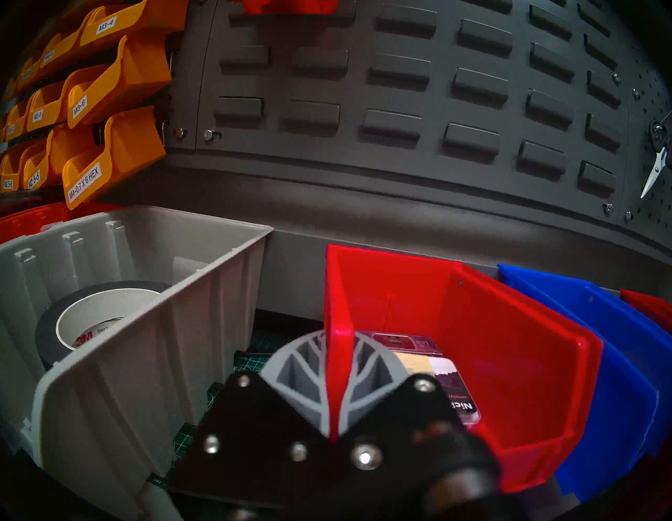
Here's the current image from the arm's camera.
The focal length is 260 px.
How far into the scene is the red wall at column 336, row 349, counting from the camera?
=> ~0.073 meters.
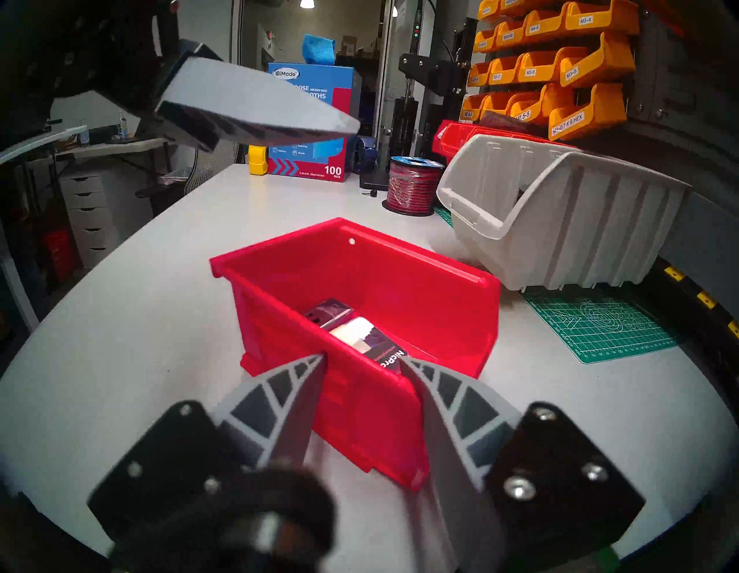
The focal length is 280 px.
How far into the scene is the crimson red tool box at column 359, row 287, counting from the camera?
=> ~0.220 meters.
